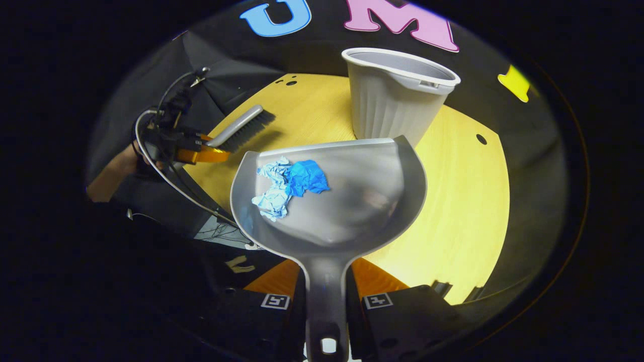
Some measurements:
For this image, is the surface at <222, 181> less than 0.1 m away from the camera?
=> no
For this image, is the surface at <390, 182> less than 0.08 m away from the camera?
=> no
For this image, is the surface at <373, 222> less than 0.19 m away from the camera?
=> yes
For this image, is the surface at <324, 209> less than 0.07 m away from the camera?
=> no
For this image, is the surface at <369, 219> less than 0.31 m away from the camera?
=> yes
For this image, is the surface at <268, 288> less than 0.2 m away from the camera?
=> yes
